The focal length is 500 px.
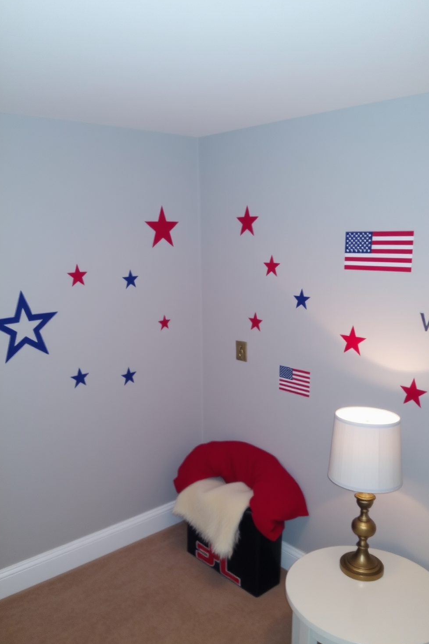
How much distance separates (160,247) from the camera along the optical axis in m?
2.89

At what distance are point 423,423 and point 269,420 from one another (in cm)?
90

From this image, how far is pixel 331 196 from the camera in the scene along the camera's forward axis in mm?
2320

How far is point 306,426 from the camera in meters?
2.58

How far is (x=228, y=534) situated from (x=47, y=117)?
219 cm

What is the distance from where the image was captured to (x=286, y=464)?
2.71 m

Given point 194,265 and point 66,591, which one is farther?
point 194,265

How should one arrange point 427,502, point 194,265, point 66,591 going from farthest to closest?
point 194,265, point 66,591, point 427,502

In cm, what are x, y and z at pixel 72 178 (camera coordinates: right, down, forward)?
(-71, -72, 251)

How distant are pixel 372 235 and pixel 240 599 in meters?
1.89

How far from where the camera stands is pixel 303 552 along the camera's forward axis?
2.70 metres

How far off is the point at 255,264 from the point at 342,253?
55cm

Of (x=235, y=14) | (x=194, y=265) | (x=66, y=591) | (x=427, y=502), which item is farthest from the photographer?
(x=194, y=265)

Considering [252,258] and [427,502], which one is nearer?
[427,502]

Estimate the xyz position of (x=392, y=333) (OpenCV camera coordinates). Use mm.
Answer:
(768, 49, 2163)

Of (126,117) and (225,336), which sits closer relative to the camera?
(126,117)

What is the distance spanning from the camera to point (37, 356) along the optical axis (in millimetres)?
2507

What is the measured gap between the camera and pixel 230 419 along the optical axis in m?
3.04

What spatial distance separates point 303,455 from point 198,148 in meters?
1.85

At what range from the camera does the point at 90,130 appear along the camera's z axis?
2526 millimetres

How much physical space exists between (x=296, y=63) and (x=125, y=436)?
213 centimetres

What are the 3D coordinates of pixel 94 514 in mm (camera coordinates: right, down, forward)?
(-681, 1091, 2850)

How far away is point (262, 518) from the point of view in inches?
95.0
